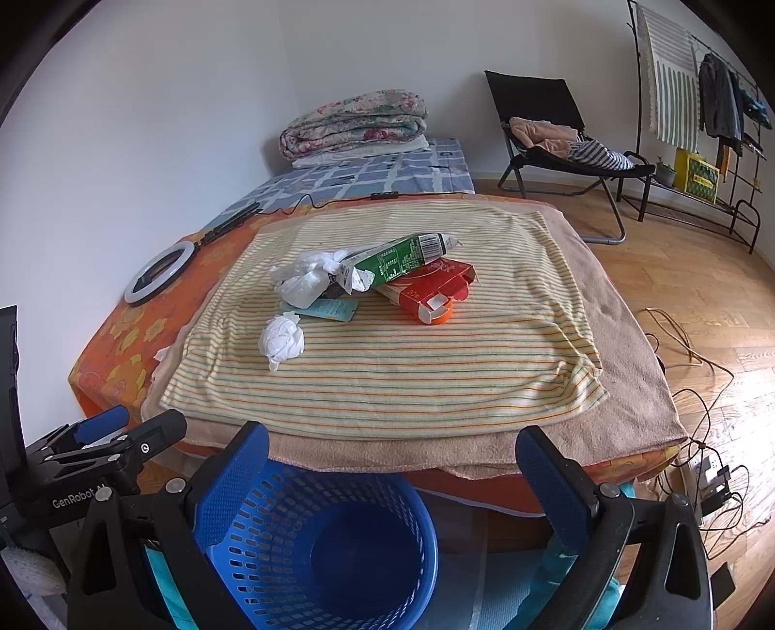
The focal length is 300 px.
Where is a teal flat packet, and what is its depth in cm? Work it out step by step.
Pixel: (331, 307)
Edge pixels: (288, 310), (356, 310)
Size in the image = 356 − 288 = 68 px
Actual size ≈ 8.8 cm
Depth = focal length × actual size / size in the image = 300 × 8.8 / 68 = 38.8 cm
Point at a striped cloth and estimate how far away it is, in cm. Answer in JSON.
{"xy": [437, 368], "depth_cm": 29.4}
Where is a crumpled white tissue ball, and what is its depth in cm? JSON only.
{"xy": [282, 339], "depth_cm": 30.9}
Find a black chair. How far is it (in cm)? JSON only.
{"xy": [536, 99], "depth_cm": 111.7}
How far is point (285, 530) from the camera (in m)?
0.365
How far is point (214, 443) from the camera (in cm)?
27.2
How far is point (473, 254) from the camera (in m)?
0.425
